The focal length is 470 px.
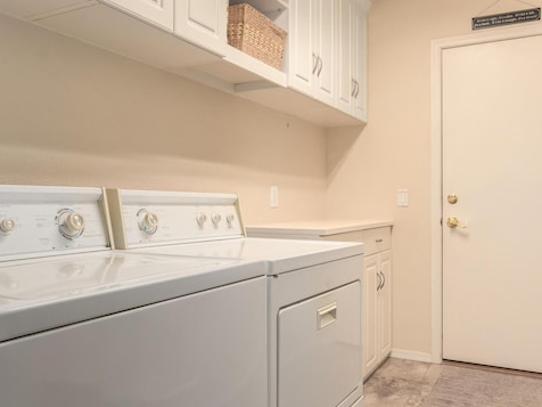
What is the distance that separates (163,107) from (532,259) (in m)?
2.35

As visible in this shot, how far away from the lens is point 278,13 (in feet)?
7.26

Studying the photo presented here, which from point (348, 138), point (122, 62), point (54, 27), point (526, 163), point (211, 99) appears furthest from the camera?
point (348, 138)

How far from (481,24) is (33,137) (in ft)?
8.91

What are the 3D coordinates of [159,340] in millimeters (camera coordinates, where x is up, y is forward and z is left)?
(-237, 824, 193)

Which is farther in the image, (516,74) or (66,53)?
(516,74)

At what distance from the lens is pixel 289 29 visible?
220 cm

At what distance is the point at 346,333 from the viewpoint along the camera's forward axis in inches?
61.3

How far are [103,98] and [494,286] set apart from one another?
2538 mm

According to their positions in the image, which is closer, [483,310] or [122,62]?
[122,62]

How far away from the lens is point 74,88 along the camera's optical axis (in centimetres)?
159

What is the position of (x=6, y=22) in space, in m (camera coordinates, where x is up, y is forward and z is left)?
(0.52, 1.38, 0.76)

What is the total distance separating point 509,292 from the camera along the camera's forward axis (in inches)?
115

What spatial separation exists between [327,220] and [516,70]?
1490mm

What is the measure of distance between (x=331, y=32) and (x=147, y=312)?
2.28 meters

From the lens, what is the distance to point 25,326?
62 cm

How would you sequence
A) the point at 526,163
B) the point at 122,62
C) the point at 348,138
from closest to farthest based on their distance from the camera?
1. the point at 122,62
2. the point at 526,163
3. the point at 348,138

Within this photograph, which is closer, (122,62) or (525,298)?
(122,62)

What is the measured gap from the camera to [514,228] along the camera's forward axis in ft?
9.56

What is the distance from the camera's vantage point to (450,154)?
3082 mm

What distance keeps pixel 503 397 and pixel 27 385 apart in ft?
8.46

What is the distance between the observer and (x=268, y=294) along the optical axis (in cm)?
116

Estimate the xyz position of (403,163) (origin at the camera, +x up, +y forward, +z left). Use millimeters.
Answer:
(270, 3219, -901)
